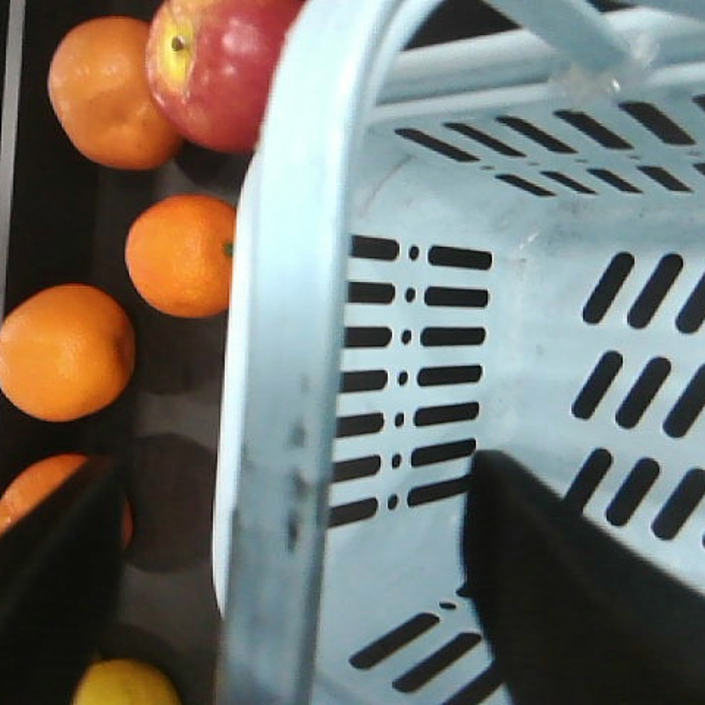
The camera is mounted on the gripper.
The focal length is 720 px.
Pushing the dark red apple from its right side in the image, would it travel toward the middle or the edge of the photo?
(A) the middle (B) the edge
(B) the edge
If the photo is revealed on screen with an upward wipe, which of the dark red apple or the orange at <63, 351> shows up first?
(A) the orange (B) the dark red apple
(A) the orange
Putting the orange at <63, 351> into the spot the dark red apple currently occupies means moving it which way in the image, right or left?
(A) right (B) left
(A) right
With image rows numbered from the top starting at zero, is the row number of the orange at <63, 351> smaller than that of the dark red apple?
(A) no (B) yes
(A) no
